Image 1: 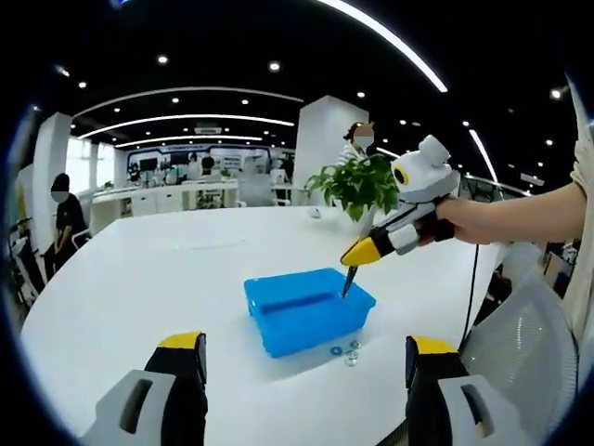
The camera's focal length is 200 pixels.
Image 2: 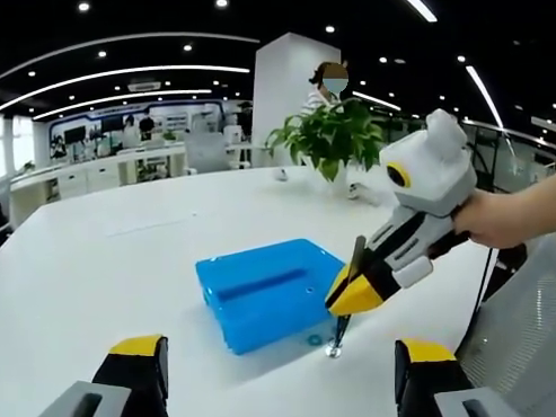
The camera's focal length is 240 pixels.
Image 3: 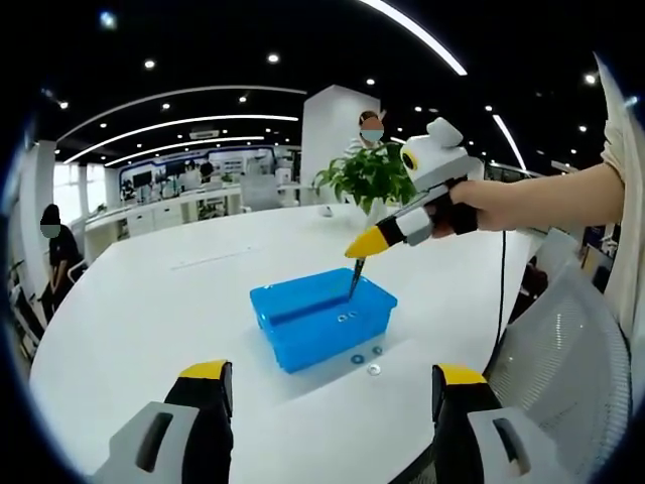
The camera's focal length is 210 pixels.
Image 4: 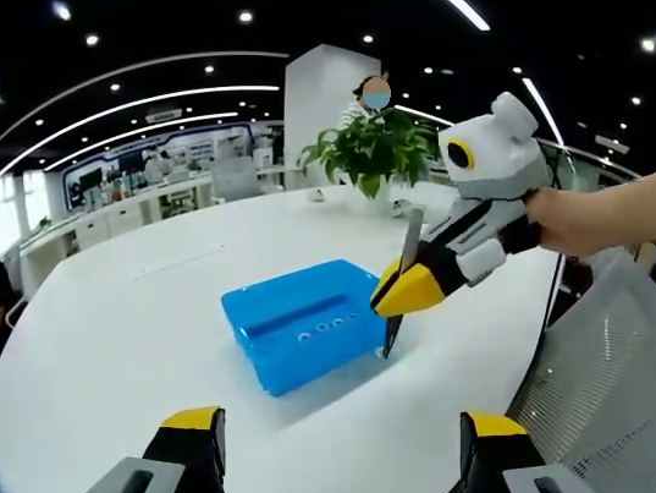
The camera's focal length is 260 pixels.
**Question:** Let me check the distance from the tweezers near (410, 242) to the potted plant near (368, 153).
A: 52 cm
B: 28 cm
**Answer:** A

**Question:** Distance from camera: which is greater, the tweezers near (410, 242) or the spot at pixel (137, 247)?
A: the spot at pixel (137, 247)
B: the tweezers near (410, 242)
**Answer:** A

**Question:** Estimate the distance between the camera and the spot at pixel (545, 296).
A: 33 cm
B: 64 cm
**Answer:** A

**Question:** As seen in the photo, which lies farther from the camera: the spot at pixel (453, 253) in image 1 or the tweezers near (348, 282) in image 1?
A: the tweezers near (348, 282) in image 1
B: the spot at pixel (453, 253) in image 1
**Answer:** B

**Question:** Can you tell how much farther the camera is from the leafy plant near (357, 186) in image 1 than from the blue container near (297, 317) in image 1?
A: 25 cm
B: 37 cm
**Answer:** B

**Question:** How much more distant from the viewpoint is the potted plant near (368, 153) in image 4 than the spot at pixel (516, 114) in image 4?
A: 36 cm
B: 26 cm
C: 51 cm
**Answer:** C

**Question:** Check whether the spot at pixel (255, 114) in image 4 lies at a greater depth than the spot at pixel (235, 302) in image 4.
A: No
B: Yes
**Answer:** B

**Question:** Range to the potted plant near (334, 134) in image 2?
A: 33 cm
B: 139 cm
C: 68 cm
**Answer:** C

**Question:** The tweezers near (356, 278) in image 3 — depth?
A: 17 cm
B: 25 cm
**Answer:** B

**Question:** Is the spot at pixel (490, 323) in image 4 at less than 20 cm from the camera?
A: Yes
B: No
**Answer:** B

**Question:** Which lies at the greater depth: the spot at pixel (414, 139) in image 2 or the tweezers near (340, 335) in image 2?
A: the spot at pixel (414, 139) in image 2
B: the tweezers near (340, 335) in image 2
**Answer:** B

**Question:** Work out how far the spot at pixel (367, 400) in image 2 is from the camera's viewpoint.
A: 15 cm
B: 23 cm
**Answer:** A

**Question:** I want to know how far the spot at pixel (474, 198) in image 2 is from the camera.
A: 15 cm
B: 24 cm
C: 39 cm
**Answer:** A

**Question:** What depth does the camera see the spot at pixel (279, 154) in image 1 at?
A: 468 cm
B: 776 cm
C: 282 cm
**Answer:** A

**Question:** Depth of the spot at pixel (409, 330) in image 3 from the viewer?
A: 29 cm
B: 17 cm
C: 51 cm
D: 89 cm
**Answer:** A

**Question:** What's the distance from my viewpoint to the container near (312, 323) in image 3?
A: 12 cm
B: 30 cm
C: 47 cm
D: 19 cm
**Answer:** B

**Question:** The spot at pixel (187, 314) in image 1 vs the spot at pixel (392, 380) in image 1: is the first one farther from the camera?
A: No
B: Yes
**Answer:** B

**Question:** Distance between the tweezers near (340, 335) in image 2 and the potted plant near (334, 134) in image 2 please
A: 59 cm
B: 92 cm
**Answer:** A

